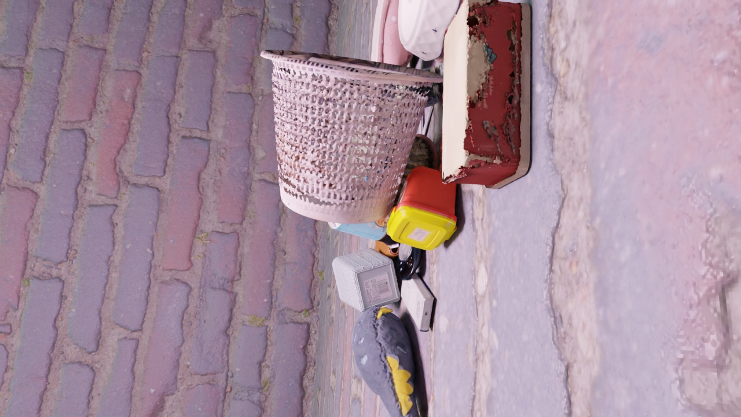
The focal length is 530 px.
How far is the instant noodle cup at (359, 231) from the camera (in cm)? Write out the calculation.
Edge pixels: (328, 222), (398, 247)
Physical size across the line of sight ≈ 12.5 cm
Size in pixels = √((398 - 328)² + (247 - 222)²) = 74 px
Distance = focal length × physical size / size in pixels = 530 × 12.5 / 74 = 89.5 cm
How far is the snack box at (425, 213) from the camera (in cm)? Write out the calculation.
Edge pixels: (422, 166), (422, 249)
Physical size across the line of sight ≈ 10.5 cm
Size in pixels = 249 - 166 = 83 px
Distance = focal length × physical size / size in pixels = 530 × 10.5 / 83 = 67.0 cm
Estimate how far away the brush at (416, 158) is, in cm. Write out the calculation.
Edge pixels: (418, 134), (395, 206)
Physical size across the line of sight ≈ 10.9 cm
Size in pixels = √((418 - 395)² + (206 - 134)²) = 76 px
Distance = focal length × physical size / size in pixels = 530 × 10.9 / 76 = 76.0 cm
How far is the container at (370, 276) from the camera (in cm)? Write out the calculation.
Edge pixels: (336, 287), (395, 272)
Physical size across the line of sight ≈ 10.9 cm
Size in pixels = √((395 - 336)² + (287 - 272)²) = 61 px
Distance = focal length × physical size / size in pixels = 530 × 10.9 / 61 = 94.7 cm
